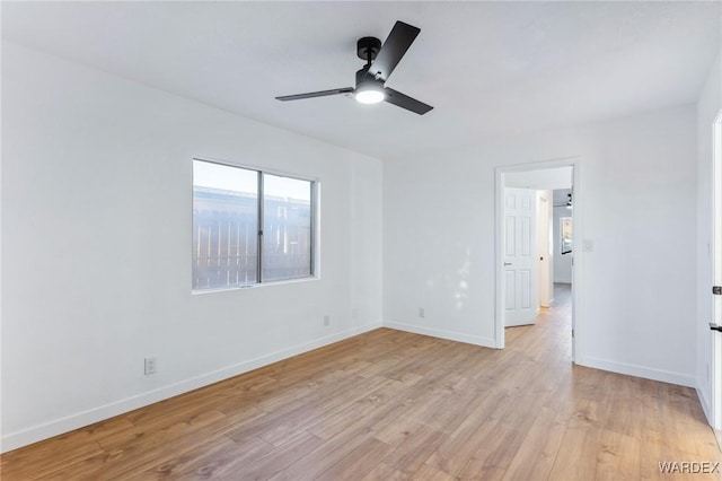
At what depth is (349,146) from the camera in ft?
14.6

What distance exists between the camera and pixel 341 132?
153 inches

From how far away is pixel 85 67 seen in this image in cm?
242

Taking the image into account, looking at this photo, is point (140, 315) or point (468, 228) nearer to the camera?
point (140, 315)

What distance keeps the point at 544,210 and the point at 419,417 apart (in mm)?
5640

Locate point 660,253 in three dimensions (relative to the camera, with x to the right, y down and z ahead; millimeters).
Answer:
(2828, 122, 3182)

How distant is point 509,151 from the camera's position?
4.05m

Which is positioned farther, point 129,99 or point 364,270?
point 364,270

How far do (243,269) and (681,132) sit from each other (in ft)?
14.4

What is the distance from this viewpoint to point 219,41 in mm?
2094

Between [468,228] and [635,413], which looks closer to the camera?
[635,413]

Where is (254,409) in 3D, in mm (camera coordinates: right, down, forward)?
(-838, 1326, 2650)

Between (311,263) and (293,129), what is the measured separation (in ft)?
5.29

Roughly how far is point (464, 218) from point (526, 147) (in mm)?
1100

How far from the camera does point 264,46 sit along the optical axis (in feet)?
7.07

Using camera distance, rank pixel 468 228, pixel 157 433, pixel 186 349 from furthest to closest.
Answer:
pixel 468 228 > pixel 186 349 > pixel 157 433

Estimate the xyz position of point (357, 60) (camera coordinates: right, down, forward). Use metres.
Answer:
(-0.03, -1.23, 2.31)

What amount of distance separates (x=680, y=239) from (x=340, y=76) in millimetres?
3375

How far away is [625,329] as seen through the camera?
3344 millimetres

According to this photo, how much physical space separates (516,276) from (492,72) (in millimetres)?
3577

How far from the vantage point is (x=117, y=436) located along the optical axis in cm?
228

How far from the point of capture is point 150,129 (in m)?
2.76

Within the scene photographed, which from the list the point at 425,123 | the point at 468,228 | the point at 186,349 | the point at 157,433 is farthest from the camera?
the point at 468,228
